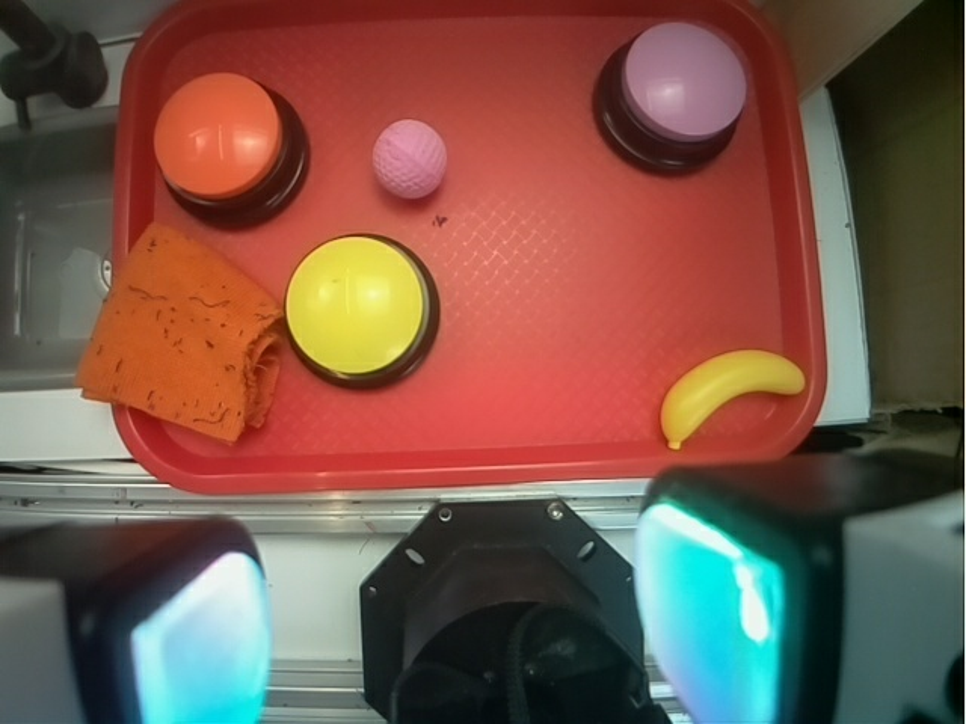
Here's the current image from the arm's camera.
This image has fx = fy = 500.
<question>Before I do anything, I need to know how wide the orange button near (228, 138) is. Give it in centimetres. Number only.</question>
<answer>7.0</answer>
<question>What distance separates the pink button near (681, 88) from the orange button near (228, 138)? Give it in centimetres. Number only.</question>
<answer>24.4</answer>
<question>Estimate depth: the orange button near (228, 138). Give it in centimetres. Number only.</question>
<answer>25.5</answer>
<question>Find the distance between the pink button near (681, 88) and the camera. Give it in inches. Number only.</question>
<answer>10.2</answer>
